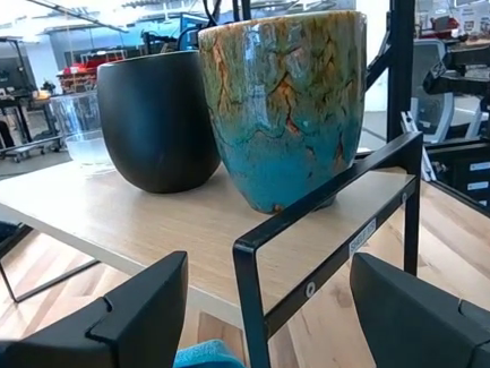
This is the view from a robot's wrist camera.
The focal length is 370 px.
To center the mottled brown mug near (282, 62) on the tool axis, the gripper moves 0.9 centimetres right and 6.1 centimetres up.
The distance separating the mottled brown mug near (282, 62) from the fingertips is 12.1 centimetres.
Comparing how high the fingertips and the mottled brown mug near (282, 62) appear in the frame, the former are lower.
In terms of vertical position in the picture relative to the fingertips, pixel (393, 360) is further down.
